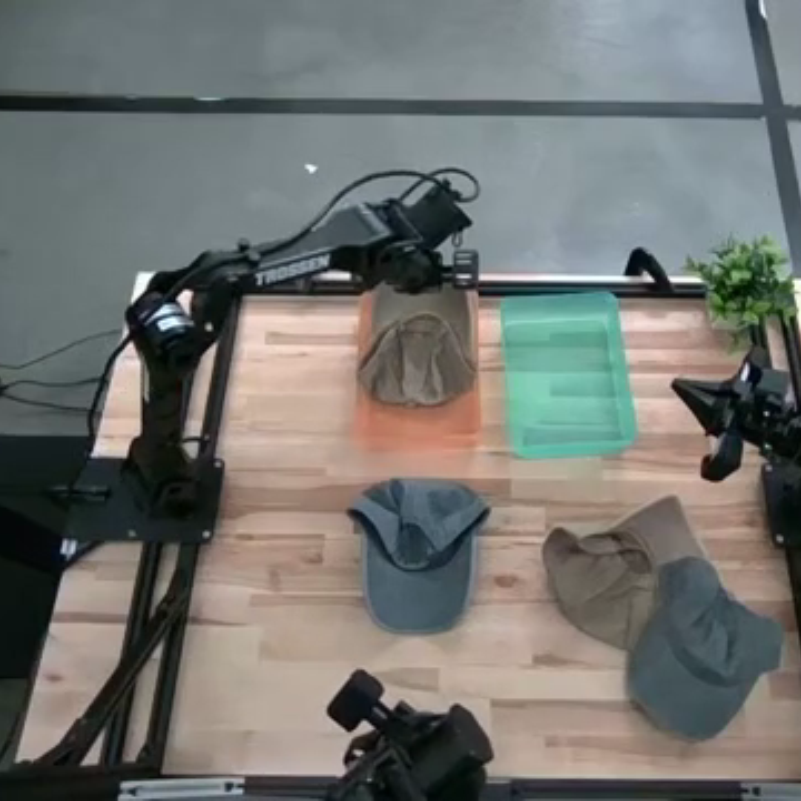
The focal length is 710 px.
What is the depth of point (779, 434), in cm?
85.7
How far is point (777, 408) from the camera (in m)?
0.81
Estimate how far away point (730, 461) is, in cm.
82.9
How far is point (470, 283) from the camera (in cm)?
98.1
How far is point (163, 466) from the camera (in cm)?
89.6
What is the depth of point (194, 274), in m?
0.74
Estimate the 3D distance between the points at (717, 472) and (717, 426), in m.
0.06
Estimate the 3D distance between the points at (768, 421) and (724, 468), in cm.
7.4
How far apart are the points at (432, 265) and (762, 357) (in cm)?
45.6
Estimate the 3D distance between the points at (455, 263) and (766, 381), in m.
0.43
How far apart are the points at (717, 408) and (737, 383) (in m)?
0.05
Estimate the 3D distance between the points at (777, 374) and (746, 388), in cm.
6.3
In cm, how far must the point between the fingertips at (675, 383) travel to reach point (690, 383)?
1.9
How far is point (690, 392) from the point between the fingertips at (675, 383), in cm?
2.5
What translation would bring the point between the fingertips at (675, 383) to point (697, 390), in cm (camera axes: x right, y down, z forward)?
2.4, 0.9, -1.5
